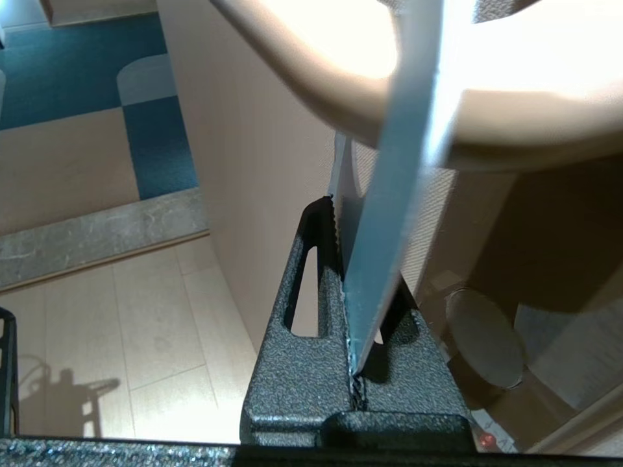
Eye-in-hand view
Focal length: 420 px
Give the 3D distance separating the spot at pixel [463, 307] and the spot at pixel [101, 382]. (in cm)
Answer: about 112.9 centimetres
What's the distance from my viewpoint to the spot at pixel [105, 239], in cm?
Answer: about 135.0 centimetres
Determine the distance from the spot at pixel [526, 235] to the spot at pixel [105, 239]. (in cm)
Answer: about 143.7 centimetres
In this picture, how far from the camera is the spot at pixel [562, 277], in cm?
Answer: about 11.2 centimetres
